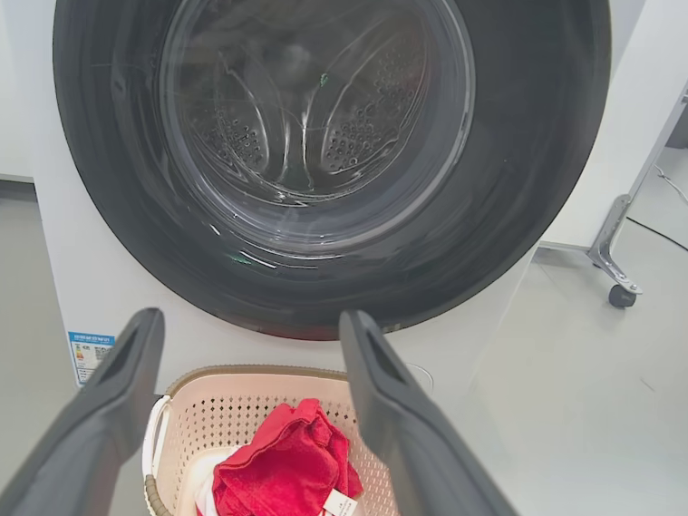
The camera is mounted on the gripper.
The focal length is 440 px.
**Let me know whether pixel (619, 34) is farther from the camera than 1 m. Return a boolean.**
false

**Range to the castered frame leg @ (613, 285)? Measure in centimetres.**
approx. 130 cm

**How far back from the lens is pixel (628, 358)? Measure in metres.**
approx. 1.01 m

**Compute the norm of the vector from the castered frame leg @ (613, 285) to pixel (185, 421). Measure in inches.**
approx. 47 in

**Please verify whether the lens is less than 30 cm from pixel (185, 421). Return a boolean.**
false

